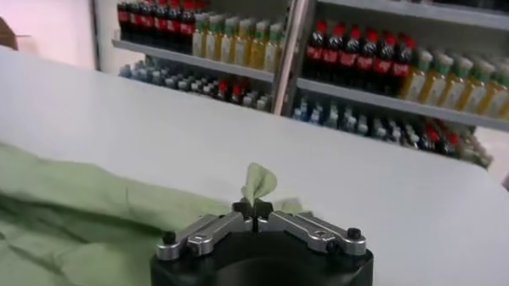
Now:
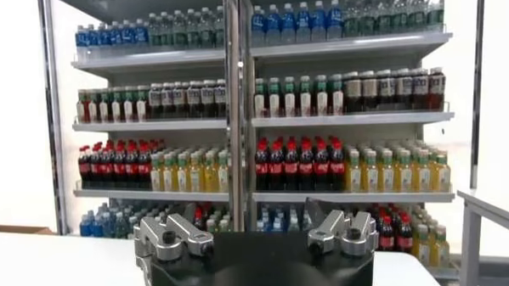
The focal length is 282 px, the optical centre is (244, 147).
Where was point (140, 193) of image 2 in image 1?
[179, 55]
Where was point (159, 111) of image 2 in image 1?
out of view
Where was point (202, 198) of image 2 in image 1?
[243, 72]
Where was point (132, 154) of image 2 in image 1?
[174, 10]
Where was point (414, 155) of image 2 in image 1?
[497, 73]
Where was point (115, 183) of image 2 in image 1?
[154, 39]
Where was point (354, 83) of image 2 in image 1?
out of view
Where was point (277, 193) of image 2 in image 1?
[324, 84]
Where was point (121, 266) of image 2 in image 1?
[171, 112]
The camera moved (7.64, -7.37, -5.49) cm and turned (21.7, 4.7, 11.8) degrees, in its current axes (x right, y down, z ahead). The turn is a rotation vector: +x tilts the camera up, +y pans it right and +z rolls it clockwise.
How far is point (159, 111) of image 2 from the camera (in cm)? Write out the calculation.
Match in image 1: out of view, so can't triangulate
Depth ≈ 145.0 cm
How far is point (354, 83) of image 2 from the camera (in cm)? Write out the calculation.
Match in image 1: out of view, so can't triangulate
Depth ≈ 127.2 cm
